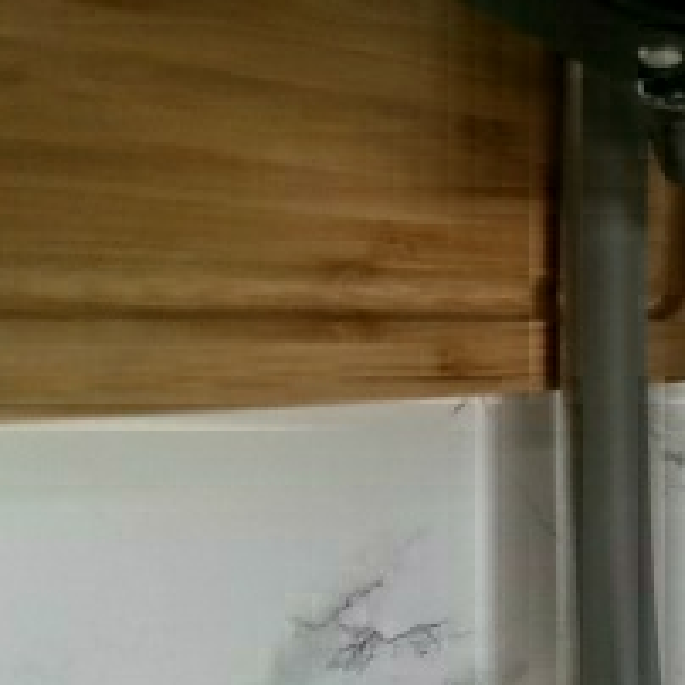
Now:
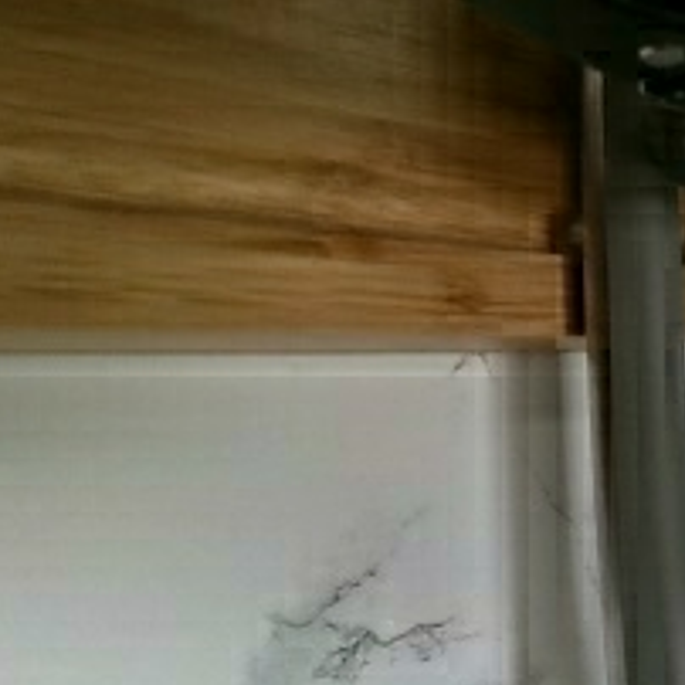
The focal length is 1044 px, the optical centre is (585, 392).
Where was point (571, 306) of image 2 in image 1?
[548, 365]
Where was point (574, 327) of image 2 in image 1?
[551, 383]
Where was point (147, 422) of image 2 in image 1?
[194, 467]
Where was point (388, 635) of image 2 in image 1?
[391, 634]
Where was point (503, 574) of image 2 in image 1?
[493, 583]
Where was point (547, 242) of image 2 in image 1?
[531, 307]
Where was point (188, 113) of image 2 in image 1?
[225, 232]
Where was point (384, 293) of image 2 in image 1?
[386, 365]
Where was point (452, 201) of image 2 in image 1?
[448, 282]
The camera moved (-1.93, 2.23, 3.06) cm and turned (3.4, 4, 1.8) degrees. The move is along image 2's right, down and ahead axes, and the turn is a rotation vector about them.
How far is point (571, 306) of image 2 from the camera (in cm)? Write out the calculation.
Match in image 1: (548, 365)
Lens distortion: small
Without the rotation = (548, 365) rotated by (-3.4, -4, -1.8) degrees = (475, 429)
Disparity in y = 429 - 306 = 123 px
Pixels from centre = 429 - 392 = 37 px
Depth = (focal length × move down - pixels from centre × move ahead) / disparity = (1044 × 2.23 - 37 × 3.06) / 123 = (2328.12 - 113.22) / 123 = 2214.9 / 123 = 18.0 cm
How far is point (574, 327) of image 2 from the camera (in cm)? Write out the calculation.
Match in image 1: (551, 383)
Lens distortion: small
Without the rotation = (551, 383) rotated by (-3.4, -4, -1.8) degrees = (478, 447)
Disparity in y = 447 - 327 = 120 px
Pixels from centre = 447 - 392 = 55 px
Depth = (focal length × move down - pixels from centre × move ahead) / disparity = (1044 × 2.23 - 55 × 3.06) / 120 = (2328.12 - 168.3) / 120 = 2159.82 / 120 = 18.0 cm
